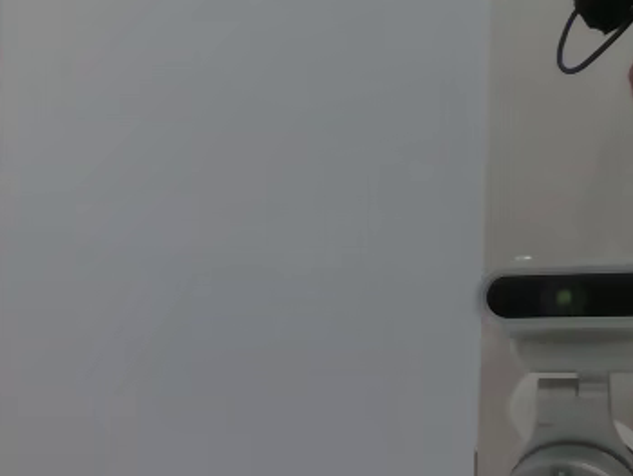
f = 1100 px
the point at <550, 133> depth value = 161.0 centimeters
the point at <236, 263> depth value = 84.1 centimeters
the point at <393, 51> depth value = 83.3 centimeters
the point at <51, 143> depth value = 85.8 centimeters
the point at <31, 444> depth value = 85.3 centimeters
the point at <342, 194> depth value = 83.3 centimeters
